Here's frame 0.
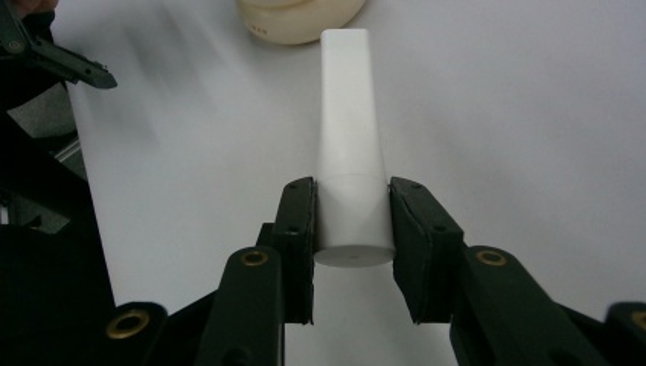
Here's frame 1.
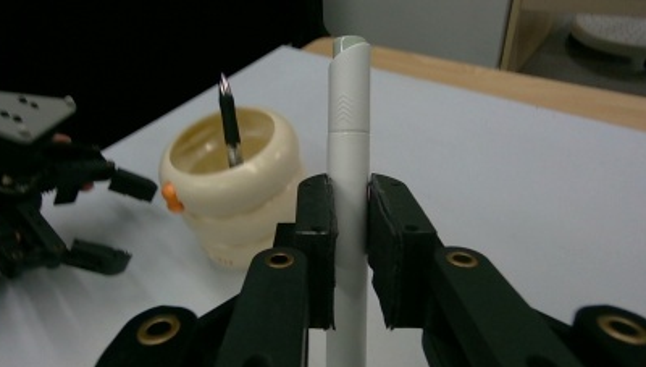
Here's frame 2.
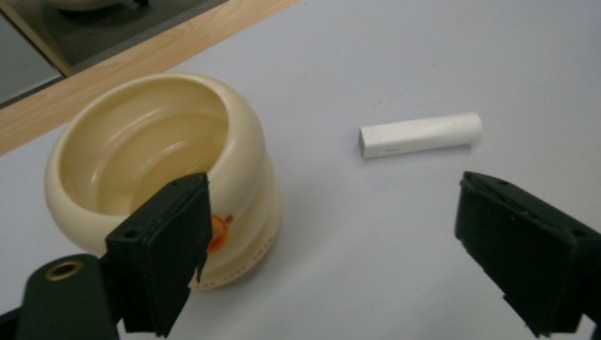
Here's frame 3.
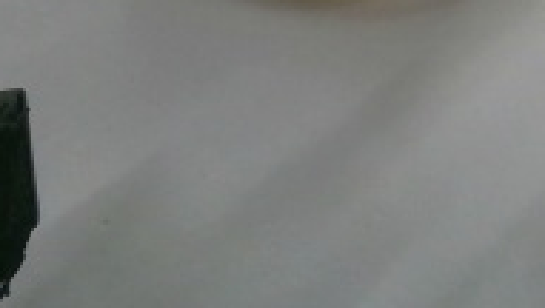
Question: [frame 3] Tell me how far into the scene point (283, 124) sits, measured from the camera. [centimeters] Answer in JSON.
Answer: {"estimate_cm": 13.6}

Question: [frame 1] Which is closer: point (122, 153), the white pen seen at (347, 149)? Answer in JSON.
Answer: {"estimate": "white pen seen at (347, 149)"}

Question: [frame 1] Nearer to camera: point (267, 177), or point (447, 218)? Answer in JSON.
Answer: {"estimate": "point (267, 177)"}

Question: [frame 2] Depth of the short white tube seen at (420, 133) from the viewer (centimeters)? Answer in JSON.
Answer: {"estimate_cm": 23.0}

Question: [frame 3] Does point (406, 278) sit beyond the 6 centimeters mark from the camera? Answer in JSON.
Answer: {"estimate": true}

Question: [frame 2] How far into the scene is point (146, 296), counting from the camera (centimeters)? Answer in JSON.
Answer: {"estimate_cm": 6.5}

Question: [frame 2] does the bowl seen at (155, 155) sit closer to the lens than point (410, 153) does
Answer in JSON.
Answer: {"estimate": true}

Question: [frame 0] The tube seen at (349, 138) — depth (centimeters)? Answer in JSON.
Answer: {"estimate_cm": 9.0}

